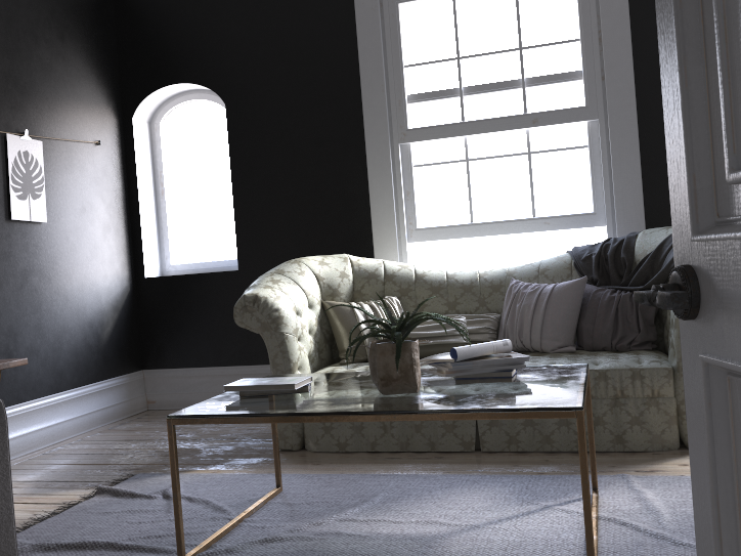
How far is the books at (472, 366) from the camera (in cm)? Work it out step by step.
Edges: (429, 366), (527, 358)
Real size ≈ 40.3 cm
Size in the image = √((527 − 429)² + (366 − 358)²) = 98 px
Focal length ≈ 910 px
Depth = focal length × real size ÷ size in the image = 910 × 40.3 ÷ 98 = 374.2 cm
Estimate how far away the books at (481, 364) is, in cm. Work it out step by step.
Edges: (431, 366), (529, 357)
Real size ≈ 39.9 cm
Size in the image = √((529 − 431)² + (366 − 357)²) = 98 px
Depth = focal length × real size ÷ size in the image = 910 × 39.9 ÷ 98 = 370.5 cm
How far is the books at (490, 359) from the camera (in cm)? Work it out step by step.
Edges: (451, 362), (529, 360)
Real size ≈ 31.8 cm
Size in the image = √((529 − 451)² + (362 − 360)²) = 78 px
Depth = focal length × real size ÷ size in the image = 910 × 31.8 ÷ 78 = 371.0 cm
